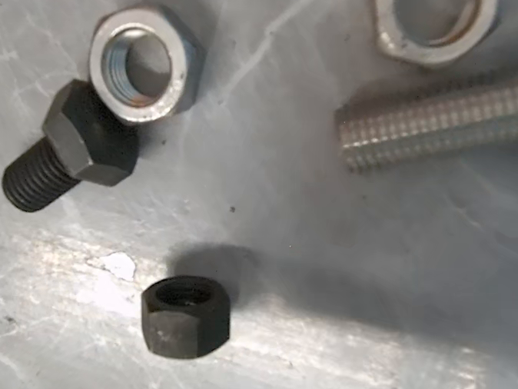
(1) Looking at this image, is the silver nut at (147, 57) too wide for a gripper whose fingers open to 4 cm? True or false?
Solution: False
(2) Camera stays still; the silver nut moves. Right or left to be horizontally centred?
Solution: Right
